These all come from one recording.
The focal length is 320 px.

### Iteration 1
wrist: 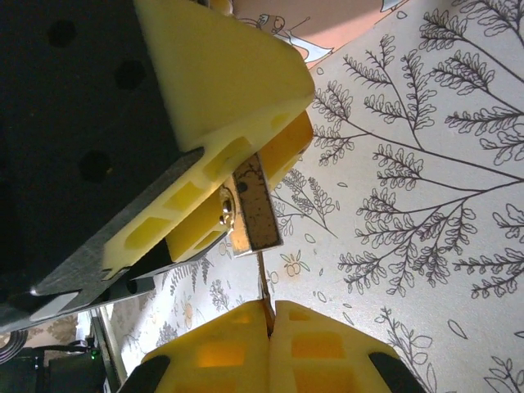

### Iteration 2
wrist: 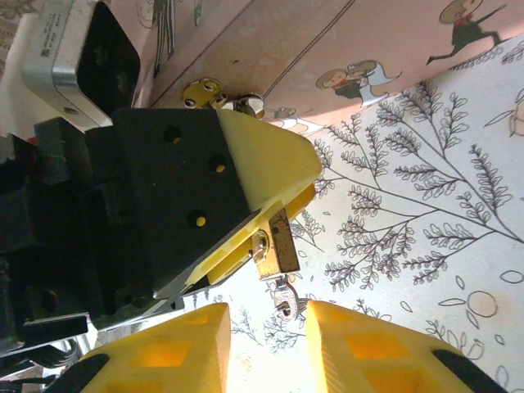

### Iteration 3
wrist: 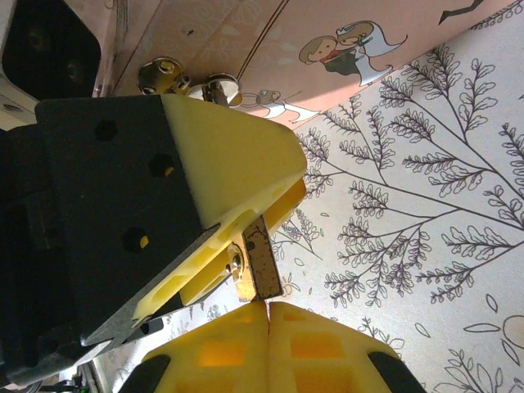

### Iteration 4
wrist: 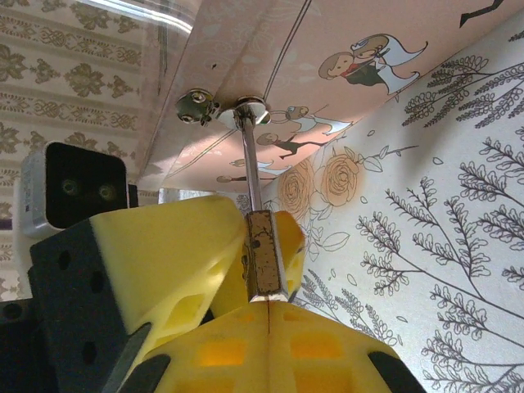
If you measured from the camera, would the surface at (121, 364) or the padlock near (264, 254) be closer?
surface at (121, 364)
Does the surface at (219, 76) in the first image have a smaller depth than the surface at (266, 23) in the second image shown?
Yes.
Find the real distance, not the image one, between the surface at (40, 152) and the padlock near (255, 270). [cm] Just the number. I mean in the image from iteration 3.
6.4
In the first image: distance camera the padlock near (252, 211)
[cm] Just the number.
7.8
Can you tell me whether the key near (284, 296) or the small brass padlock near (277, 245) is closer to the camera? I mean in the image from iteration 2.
small brass padlock
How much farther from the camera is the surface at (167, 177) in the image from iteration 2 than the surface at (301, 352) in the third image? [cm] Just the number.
2.2
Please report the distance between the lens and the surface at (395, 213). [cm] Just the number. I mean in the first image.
10.3
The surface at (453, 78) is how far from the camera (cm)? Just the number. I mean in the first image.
9.1
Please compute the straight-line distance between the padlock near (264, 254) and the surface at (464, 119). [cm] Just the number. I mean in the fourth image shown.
8.0
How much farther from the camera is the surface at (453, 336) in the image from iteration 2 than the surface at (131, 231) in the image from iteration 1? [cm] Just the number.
5.5
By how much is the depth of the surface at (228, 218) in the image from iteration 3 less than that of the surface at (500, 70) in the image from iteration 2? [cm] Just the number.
4.5
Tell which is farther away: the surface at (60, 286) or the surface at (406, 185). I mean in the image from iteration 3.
surface at (406, 185)
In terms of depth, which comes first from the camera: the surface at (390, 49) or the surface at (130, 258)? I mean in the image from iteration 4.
surface at (130, 258)
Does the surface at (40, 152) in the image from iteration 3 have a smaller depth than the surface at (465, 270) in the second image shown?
Yes.
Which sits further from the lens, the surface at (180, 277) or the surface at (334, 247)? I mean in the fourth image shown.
surface at (334, 247)
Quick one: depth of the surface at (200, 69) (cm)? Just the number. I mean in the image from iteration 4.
10.5
